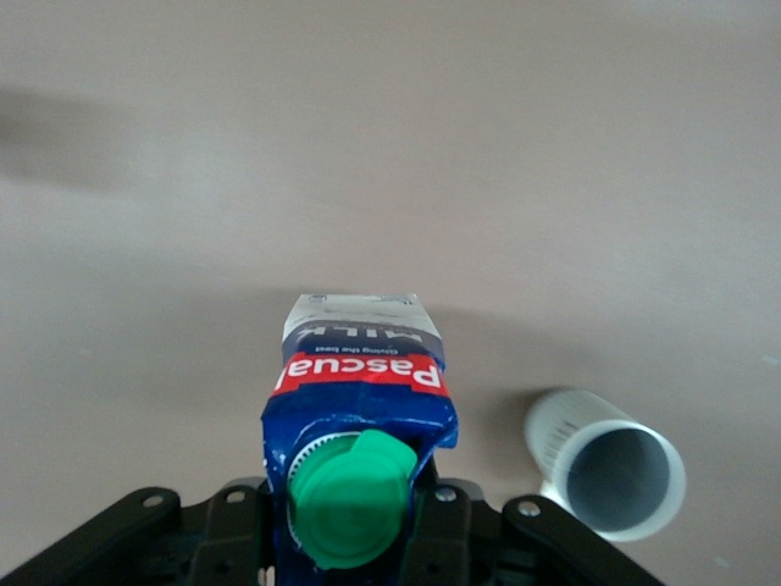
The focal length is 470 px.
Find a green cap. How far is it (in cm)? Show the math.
Location: (348, 487)
Endpoints: (291, 499), (408, 499)
Size in pixels = 408 − 291 = 117 px
Actual size ≈ 2.7 cm
Distance = focal length × actual size / size in pixels = 470 × 2.7 / 117 = 10.8 cm
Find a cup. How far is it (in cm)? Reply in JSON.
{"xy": [576, 426], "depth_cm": 33.5}
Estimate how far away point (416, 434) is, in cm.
12.0
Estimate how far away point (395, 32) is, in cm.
39.2
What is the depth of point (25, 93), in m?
0.408
